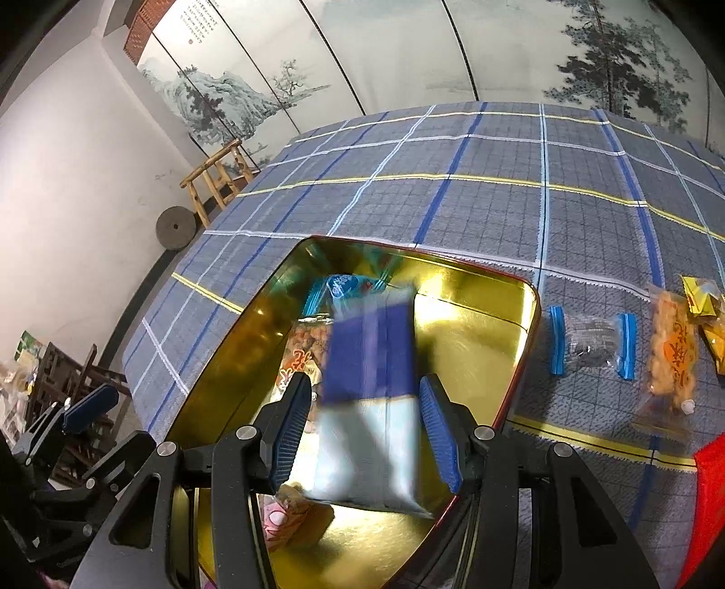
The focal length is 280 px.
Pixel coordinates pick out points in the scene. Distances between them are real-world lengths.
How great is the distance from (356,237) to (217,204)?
3.362 metres

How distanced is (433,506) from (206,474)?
114 mm

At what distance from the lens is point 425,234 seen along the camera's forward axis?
9.24 inches

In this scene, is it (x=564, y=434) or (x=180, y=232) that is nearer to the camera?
(x=564, y=434)

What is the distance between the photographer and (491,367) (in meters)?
0.150

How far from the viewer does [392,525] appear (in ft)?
0.395

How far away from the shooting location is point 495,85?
648 millimetres

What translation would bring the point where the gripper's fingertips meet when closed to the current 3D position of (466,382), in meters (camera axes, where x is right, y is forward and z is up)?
(0.059, 0.023, -0.008)

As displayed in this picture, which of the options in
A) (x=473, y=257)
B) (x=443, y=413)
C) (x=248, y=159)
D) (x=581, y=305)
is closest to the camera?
(x=443, y=413)

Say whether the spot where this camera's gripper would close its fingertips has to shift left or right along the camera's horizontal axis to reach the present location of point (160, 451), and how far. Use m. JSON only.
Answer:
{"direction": "left", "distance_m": 0.063}

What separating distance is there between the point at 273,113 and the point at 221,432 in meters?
1.619

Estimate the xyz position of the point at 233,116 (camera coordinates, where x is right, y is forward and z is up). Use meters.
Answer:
(-0.815, 1.309, 1.197)

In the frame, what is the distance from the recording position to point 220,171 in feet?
3.714

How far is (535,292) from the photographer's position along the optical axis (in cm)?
11.3

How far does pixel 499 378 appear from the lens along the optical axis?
145mm

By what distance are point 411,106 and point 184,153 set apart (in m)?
2.737

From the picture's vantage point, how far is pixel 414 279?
186mm

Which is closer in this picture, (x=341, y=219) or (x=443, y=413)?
(x=443, y=413)

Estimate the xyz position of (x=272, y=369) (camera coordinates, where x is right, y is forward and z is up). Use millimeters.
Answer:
(-74, 215, -51)

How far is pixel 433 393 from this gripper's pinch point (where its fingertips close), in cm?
3.6

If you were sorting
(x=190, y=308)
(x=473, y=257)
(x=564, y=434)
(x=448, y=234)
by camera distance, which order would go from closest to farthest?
(x=564, y=434), (x=473, y=257), (x=448, y=234), (x=190, y=308)

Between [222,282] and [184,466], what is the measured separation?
0.316 metres

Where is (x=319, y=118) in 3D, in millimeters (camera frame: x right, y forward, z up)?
(-218, 1148, 940)

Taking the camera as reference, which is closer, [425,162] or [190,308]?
[425,162]

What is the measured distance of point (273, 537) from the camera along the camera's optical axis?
110 millimetres

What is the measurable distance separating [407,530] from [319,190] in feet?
1.282

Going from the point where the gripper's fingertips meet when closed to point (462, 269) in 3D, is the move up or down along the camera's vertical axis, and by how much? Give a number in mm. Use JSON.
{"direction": "up", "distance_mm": 57}
